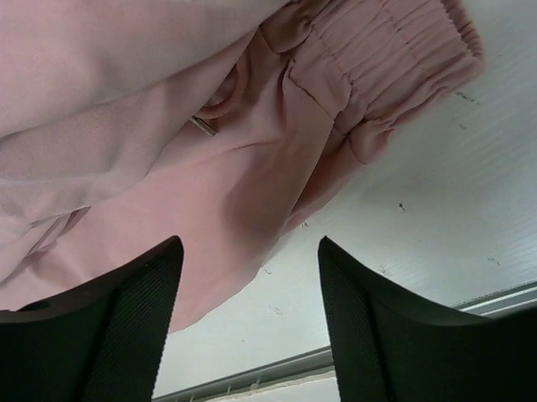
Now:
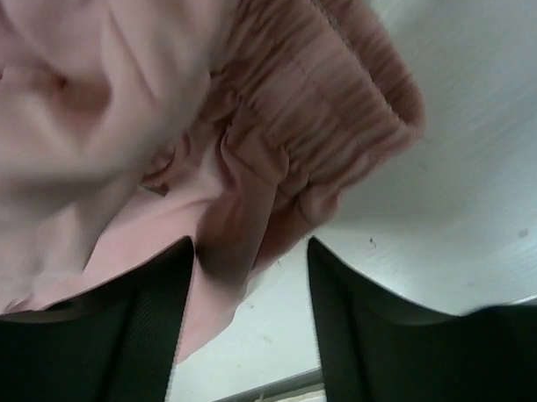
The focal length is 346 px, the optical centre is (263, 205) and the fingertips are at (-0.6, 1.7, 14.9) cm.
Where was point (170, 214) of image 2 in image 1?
[210, 161]
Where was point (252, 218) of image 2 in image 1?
[305, 148]
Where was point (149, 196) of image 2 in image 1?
[199, 133]
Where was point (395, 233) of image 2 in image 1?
[426, 199]
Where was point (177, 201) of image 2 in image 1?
[222, 145]
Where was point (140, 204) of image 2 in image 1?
[187, 142]
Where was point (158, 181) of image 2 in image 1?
[215, 113]
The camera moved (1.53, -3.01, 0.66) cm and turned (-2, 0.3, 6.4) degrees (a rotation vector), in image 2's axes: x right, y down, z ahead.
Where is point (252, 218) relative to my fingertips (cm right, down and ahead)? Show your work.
Same point in image 1: (305, 148)
Lens distortion: small
With the camera's turn undone = (305, 148) rotated by (2, -0.3, -6.4) degrees = (296, 131)
Parallax in y = 131 - 218 = -87 px
Pixels from centre = 131 - 205 = -74 px
Depth = (focal length * move down - pixels from centre * move ahead) / parallax = (346 * (-3.01) - (-74) * 0.66) / (-87) = (-1041.46 - (-48.84)) / (-87) = -992.62 / (-87) = 11.4 cm
Right of the camera = (x - centre x) * depth / focal length = (252 - 263) * 11.4 / 346 = -0.4 cm
Down from the camera = (y - centre y) * depth / focal length = (218 - 205) * 11.4 / 346 = 0.4 cm
Offset = (right, down, depth) - fingertips = (-0.4, 0.4, 11.4) - (-0.6, 1.7, 14.9) = (0.2, -1.3, -3.5) cm
Between the fingers? no
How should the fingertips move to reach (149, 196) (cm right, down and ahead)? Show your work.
Same point in image 1: (199, 133)
Lens distortion: small
With the camera's turn undone = (199, 133) rotated by (2, -0.3, -6.4) degrees = (188, 128)
Parallax in y = 128 - 196 = -68 px
Pixels from centre = 128 - 205 = -77 px
Depth = (focal length * move down - pixels from centre * move ahead) / parallax = (346 * (-3.01) - (-77) * 0.66) / (-68) = (-1041.46 - (-50.82)) / (-68) = -990.64 / (-68) = 14.6 cm
Right of the camera = (x - centre x) * depth / focal length = (149 - 263) * 14.6 / 346 = -4.8 cm
Down from the camera = (y - centre y) * depth / focal length = (196 - 205) * 14.6 / 346 = -0.4 cm
Offset = (right, down, depth) - fingertips = (-4.8, -0.4, 14.6) - (-0.6, 1.7, 14.9) = (-4.2, -2.1, -0.3) cm
Between the fingers? maybe
